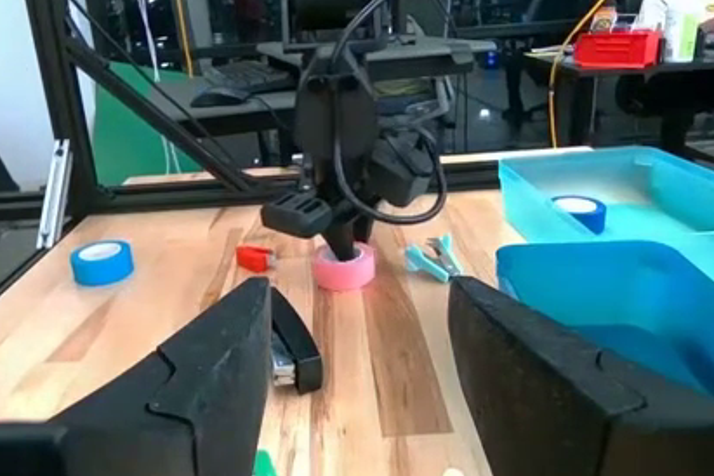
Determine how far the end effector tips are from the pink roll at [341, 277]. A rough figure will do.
414 mm.

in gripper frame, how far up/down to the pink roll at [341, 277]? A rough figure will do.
190 mm down.

